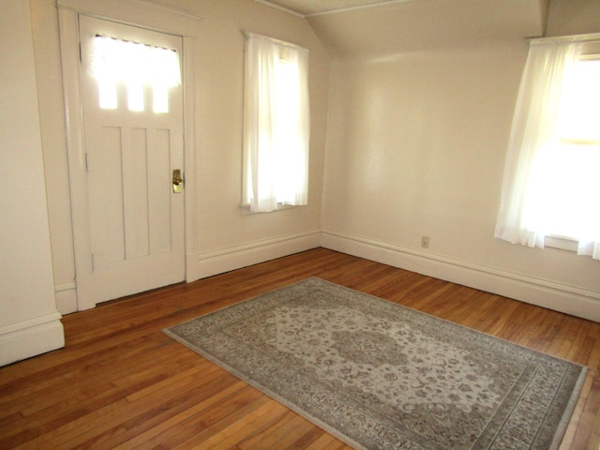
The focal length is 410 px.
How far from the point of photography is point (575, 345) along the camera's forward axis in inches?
128

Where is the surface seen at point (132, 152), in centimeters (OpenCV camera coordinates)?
(-141, -61, 346)

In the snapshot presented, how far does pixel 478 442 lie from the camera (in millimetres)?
2146

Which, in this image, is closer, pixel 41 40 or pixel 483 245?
pixel 41 40

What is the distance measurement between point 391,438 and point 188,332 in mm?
1649

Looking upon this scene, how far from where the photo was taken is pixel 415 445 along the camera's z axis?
6.86ft

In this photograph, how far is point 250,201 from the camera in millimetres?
4418

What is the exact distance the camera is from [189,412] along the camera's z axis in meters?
2.24

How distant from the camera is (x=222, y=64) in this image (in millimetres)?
3992

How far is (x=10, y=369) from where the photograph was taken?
252cm

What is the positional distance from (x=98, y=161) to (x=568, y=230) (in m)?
4.10

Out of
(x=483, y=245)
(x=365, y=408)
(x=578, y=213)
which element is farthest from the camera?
(x=483, y=245)

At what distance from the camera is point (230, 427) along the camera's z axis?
7.07 ft

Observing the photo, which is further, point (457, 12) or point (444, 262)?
point (444, 262)

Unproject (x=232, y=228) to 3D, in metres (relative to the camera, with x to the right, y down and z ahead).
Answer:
(-0.73, 0.04, 4.44)

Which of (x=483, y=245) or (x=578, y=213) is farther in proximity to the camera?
(x=483, y=245)

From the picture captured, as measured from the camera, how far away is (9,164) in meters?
2.45

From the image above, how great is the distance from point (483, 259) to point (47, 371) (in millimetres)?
3932

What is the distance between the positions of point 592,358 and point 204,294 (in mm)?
3164

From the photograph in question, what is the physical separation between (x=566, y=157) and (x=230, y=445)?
3.58 metres

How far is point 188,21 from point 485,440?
382 cm

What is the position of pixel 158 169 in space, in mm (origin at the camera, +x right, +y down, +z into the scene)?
(-1260, -498, 3662)

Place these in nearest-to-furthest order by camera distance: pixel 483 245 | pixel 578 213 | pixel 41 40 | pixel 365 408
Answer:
pixel 365 408 < pixel 41 40 < pixel 578 213 < pixel 483 245
